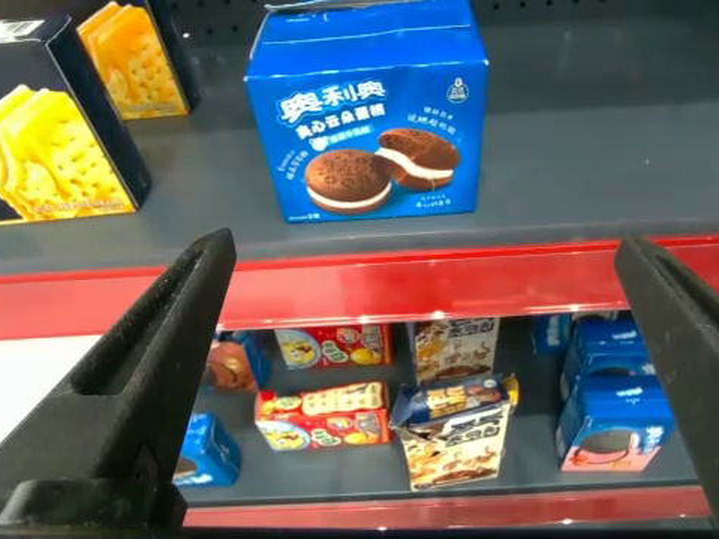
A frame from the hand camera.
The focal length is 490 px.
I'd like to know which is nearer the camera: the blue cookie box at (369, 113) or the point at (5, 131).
The blue cookie box at (369, 113).

